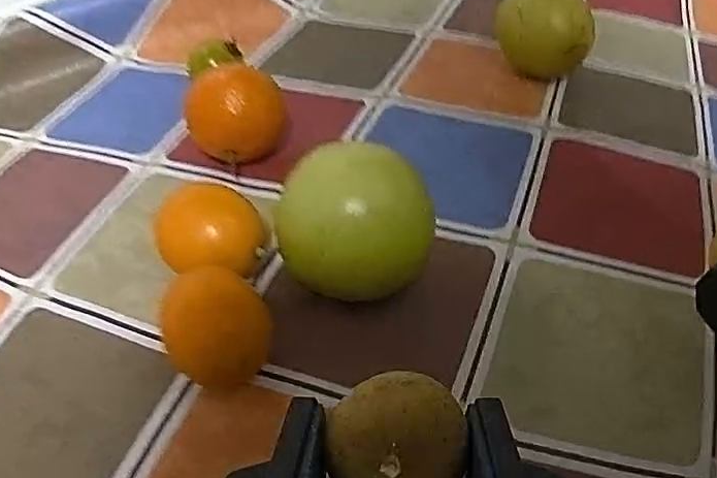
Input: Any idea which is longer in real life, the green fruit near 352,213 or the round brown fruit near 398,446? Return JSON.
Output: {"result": "green fruit"}
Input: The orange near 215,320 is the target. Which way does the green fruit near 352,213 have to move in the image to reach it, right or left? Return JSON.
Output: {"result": "left"}
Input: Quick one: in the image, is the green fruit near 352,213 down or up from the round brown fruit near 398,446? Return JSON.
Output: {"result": "up"}
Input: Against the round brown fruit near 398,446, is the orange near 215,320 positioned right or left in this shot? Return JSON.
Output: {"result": "left"}
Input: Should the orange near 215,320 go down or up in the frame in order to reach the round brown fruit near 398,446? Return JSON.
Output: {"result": "down"}
